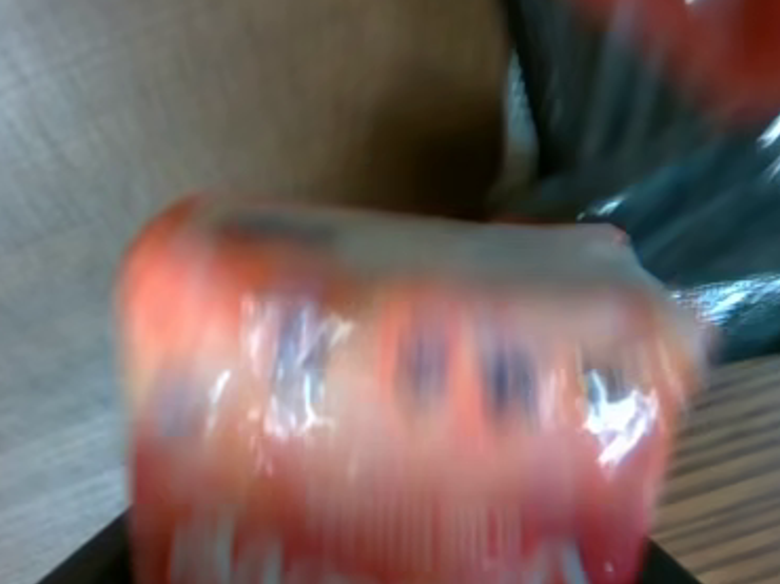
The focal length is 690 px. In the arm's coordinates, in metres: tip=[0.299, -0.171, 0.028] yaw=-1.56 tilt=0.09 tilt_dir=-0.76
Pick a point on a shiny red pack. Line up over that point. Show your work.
Shiny red pack: at (405, 466)
Spot straight below the gripper: (357, 375)
Gap right in the image ≈ 0.002 m
Gap up in the image ≈ 0.027 m (as if seen from straight overhead; perspective puts the point's pixel below the landing spot)
Image right, in the arm's axes = (cos(yaw), sin(yaw)) = (cos(-1.56), sin(-1.56)) = (0.011, -1.000)
Image up, in the arm's axes = (-sin(yaw), cos(yaw)) = (1.000, 0.011)
Move = gap right × image right + gap up × image up = 0.002 × (0.011, -1.000) + 0.027 × (1.000, 0.011) = (0.027, -0.002) m
Target = tip + move = (0.299, -0.171) + (0.027, -0.002) = (0.326, -0.173) m
Length of the move = √(0.027² + (-0.002)²) = 0.027 m
Lined up to begin with (within 0.02 m)? 0.027 ≥ 0.02, so no
